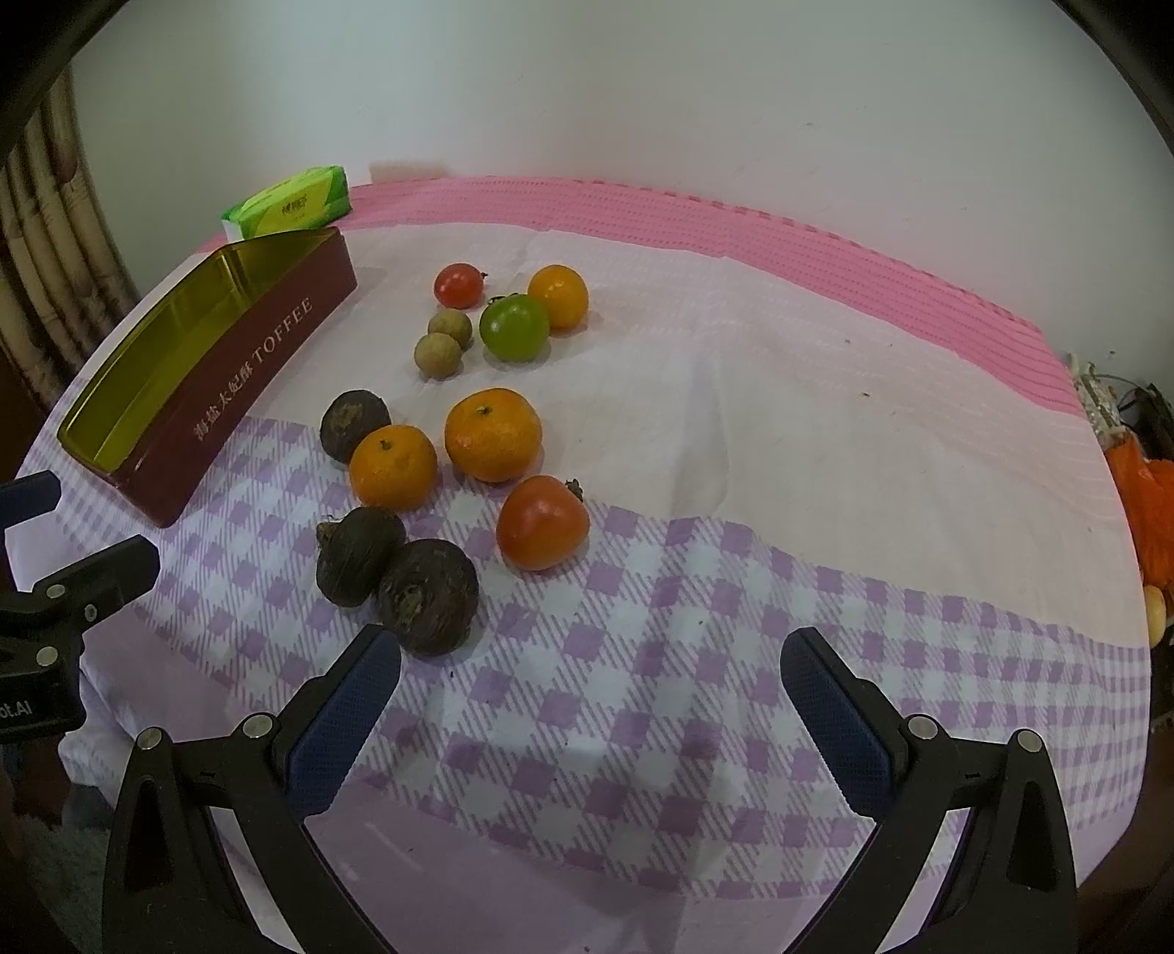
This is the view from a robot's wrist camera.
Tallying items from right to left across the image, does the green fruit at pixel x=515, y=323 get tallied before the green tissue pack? yes
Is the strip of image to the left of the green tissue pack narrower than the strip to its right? yes
